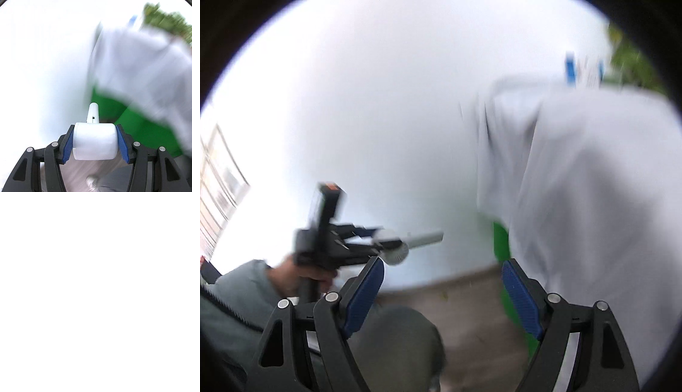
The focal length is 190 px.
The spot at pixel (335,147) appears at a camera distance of forty-six centimetres.
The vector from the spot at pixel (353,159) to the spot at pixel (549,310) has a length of fifty-six centimetres.
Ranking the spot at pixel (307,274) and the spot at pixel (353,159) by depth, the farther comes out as the spot at pixel (353,159).
